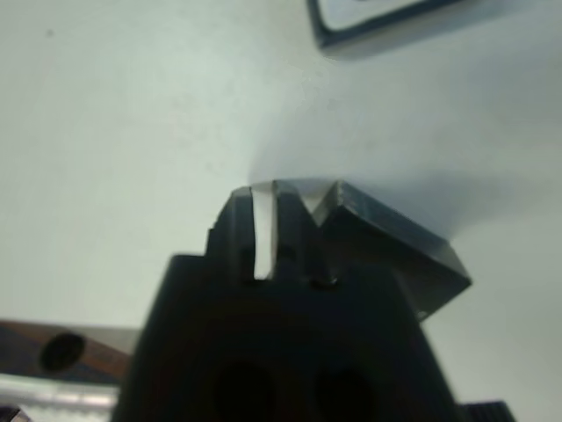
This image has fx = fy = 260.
<question>How far is pixel (481,234) from where the picture was taken, in centimeters? Round it. Spell it out.</question>
<answer>eleven centimetres</answer>
<question>How far is pixel (229,133) from where the picture was taken, in centimeters? Round it. Spell it out.</question>
<answer>eleven centimetres</answer>
<question>Calculate the distance from pixel (261,58) to the lid at (399,250). [centimeters] Round it. Spell it out.</question>
<answer>nine centimetres</answer>
